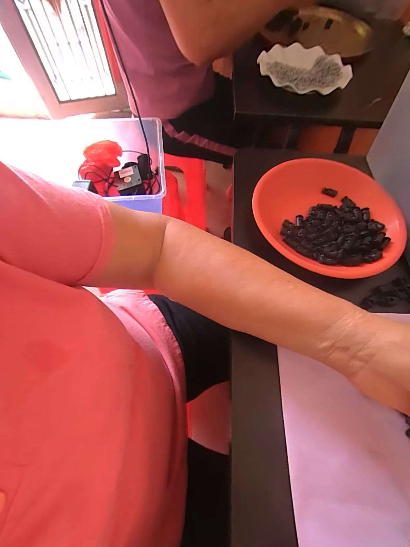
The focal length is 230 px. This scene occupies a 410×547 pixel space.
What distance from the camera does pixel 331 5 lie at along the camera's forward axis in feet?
2.15

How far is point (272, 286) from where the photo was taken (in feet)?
0.70

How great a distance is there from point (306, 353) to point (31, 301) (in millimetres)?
220

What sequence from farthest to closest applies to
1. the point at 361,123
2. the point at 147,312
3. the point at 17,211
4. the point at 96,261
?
the point at 361,123 > the point at 147,312 > the point at 96,261 > the point at 17,211

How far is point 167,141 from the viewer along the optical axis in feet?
2.52

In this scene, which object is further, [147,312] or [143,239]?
[147,312]

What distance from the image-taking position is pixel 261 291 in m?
0.21

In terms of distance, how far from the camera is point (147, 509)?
0.818 ft

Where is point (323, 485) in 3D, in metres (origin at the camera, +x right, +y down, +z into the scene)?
(0.103, 0.185, 0.204)

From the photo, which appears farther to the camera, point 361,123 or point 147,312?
point 361,123

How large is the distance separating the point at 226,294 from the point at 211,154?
726 mm

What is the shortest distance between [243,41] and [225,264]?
581 millimetres

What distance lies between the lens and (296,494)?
0.652ft

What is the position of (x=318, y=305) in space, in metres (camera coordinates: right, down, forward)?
(0.093, 0.027, 0.192)

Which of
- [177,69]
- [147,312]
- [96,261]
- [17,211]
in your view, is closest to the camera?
[17,211]

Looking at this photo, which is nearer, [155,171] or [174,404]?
[174,404]

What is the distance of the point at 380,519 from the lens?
195 millimetres

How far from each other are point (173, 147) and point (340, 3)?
2.021ft

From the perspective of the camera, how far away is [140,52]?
61.6 cm

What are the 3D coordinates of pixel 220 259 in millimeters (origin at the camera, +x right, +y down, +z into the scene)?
(15, -13, 233)

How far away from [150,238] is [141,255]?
0.071 feet

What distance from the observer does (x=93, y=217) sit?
0.20 m

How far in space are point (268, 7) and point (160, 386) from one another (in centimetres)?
75.4
